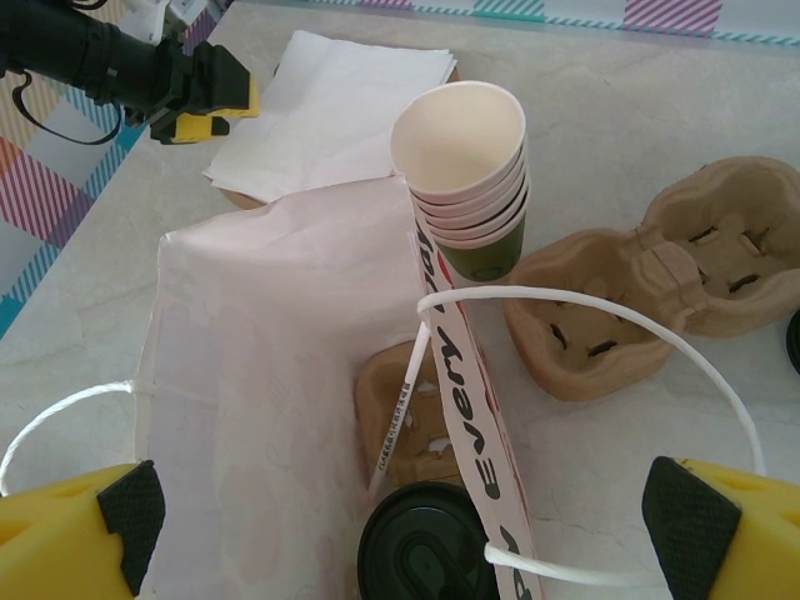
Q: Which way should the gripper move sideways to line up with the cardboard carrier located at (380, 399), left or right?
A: Left.
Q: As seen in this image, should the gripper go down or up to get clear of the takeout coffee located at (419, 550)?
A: Up.
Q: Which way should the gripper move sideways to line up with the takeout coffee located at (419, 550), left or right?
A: Right.
